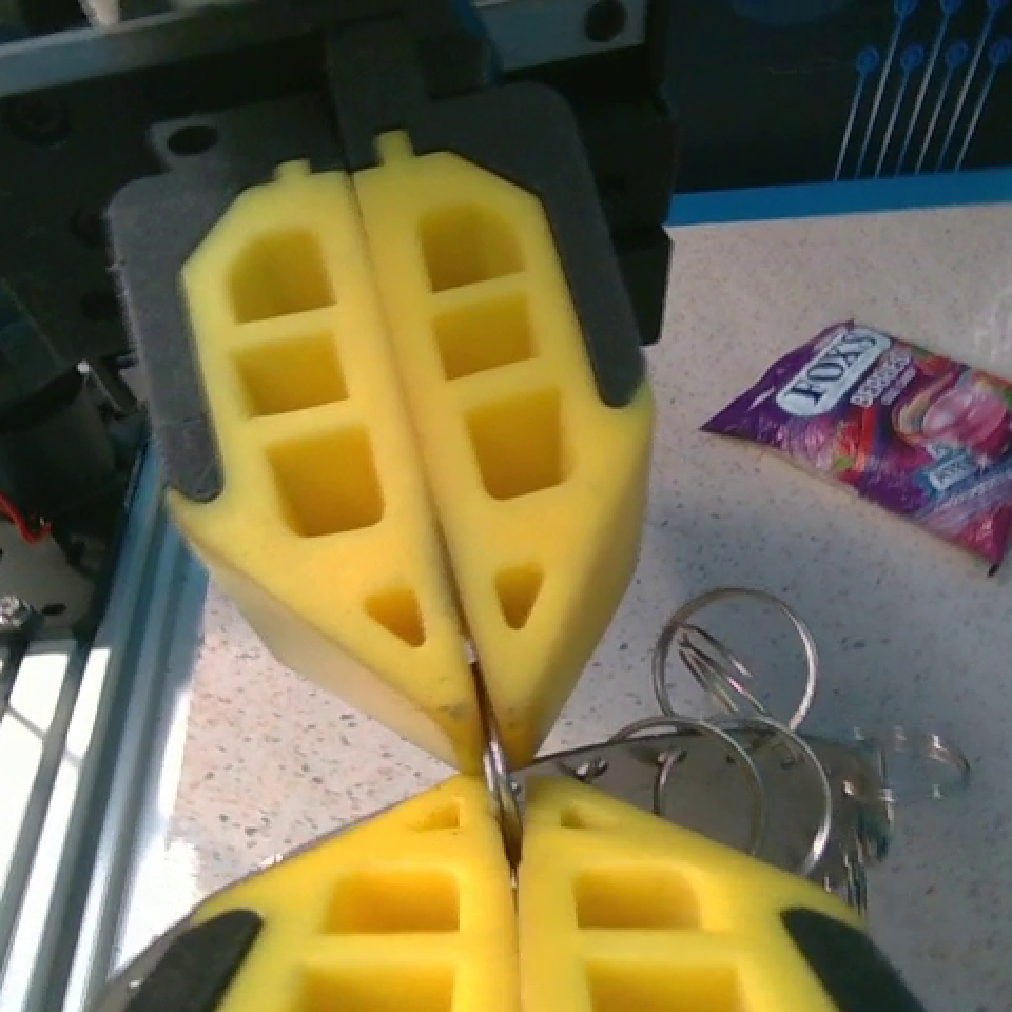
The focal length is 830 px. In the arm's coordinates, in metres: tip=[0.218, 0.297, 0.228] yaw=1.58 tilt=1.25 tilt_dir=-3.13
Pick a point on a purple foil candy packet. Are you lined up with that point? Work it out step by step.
Purple foil candy packet: at (903, 412)
Spot straight below the gripper: (517, 820)
Offset right in the picture ≈ 0.206 m
Offset up in the picture ≈ 0.303 m
Picture right, in the arm's axes = (cos(yaw), sin(yaw)) = (cos(1.58), sin(1.58)) = (-0.009, 1.000)
Picture up, in the arm's axes = (-sin(yaw), cos(yaw)) = (-1.000, -0.009)
Move = offset right × picture right + offset up × picture up = 0.206 × (-0.009, 1.000) + 0.303 × (-1.000, -0.009) = (-0.305, 0.203) m
Target = tip + move = (0.218, 0.297) + (-0.305, 0.203) = (-0.087, 0.500) m
Distance to move = √((-0.305)² + 0.203²) = 0.366 m
Lined up (within 0.02 m)? 0.366 ≥ 0.02, so no
